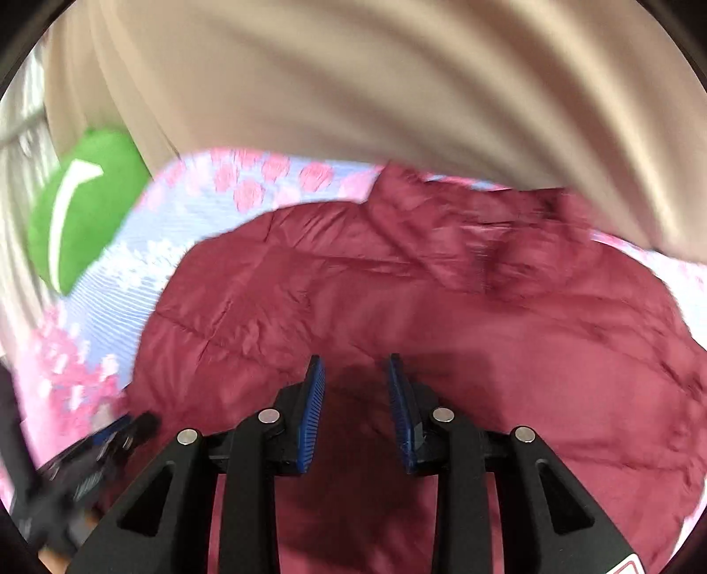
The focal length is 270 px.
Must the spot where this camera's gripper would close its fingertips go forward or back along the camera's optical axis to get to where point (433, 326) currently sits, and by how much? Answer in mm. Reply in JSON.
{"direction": "forward", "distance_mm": 32}

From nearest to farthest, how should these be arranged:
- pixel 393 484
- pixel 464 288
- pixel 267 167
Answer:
pixel 393 484, pixel 464 288, pixel 267 167

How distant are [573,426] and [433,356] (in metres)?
0.095

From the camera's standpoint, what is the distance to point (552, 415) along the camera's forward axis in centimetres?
11.0

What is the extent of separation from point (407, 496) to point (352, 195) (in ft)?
0.900

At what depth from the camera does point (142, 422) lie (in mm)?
143

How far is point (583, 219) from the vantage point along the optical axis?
161 millimetres

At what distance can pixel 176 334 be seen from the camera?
0.197 meters

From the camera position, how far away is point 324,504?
12.0cm

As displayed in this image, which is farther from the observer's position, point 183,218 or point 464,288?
point 183,218

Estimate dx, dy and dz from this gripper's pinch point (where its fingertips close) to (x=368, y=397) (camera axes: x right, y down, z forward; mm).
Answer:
(7, 16, 18)

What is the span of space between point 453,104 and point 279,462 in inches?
10.11

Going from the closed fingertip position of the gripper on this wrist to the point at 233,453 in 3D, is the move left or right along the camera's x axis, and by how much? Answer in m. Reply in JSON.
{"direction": "left", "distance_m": 0.033}

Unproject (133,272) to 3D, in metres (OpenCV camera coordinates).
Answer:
(-0.307, -0.042, 0.297)

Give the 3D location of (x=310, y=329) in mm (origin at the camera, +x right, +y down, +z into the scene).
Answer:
(-28, 17, 181)

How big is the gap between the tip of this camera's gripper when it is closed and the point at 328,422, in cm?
3.7

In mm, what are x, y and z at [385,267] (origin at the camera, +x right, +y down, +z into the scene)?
(22, -24, 193)

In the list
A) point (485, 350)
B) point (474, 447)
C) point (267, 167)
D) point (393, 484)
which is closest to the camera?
point (474, 447)

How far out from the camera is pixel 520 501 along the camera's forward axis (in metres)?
0.047

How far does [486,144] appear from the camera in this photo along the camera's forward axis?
0.196 meters

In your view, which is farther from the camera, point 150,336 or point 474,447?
point 150,336

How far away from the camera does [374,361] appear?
0.157 m

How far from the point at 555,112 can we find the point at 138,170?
578 millimetres

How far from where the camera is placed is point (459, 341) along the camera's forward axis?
0.153m

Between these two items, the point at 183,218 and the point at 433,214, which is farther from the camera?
the point at 183,218

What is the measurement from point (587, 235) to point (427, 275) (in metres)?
0.141

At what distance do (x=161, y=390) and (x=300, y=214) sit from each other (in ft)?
0.633
